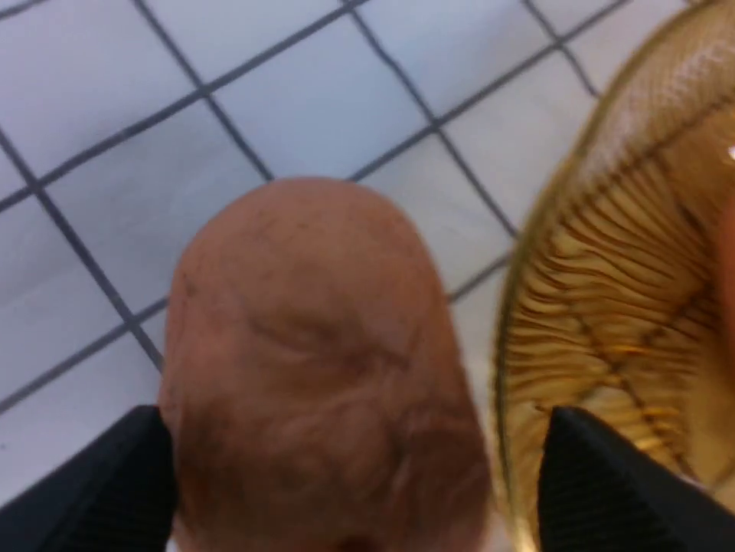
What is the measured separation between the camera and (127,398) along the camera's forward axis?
15.6cm

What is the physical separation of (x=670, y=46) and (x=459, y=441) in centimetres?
11.3

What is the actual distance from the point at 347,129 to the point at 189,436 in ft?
0.33

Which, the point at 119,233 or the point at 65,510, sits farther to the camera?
the point at 119,233

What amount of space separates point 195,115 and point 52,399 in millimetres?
77

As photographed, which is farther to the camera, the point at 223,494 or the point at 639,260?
the point at 639,260

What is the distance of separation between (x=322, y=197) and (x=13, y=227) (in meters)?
0.08

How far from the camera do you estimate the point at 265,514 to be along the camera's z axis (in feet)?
0.35

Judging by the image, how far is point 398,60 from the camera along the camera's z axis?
196 mm

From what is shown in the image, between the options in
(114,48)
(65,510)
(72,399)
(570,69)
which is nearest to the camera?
(65,510)

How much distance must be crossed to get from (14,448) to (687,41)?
182 mm

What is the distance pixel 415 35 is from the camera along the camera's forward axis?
0.20 m

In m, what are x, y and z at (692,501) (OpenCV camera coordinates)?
(0.040, 0.028, 0.086)

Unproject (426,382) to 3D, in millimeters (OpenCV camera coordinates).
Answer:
(10, 18, 119)

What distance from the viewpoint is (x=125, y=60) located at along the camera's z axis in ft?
0.58

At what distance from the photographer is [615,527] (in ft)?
0.30

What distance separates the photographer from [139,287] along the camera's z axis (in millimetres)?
163

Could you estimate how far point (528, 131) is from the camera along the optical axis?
20.0 cm

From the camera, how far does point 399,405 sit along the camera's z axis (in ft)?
0.37

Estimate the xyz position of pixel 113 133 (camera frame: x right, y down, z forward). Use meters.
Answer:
(-0.063, -0.035, 0.170)

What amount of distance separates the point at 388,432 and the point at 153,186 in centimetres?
9.3

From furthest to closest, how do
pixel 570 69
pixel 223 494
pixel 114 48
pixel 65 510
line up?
pixel 570 69 → pixel 114 48 → pixel 223 494 → pixel 65 510

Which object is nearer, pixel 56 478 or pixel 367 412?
pixel 56 478
